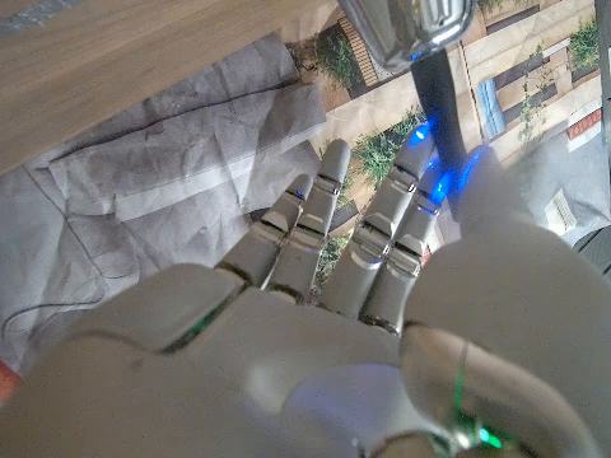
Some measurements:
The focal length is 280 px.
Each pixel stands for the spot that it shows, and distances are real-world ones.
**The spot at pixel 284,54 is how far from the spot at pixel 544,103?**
65.9 cm

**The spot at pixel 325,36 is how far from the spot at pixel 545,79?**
58.2 cm

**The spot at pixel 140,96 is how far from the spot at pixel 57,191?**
18.1 cm

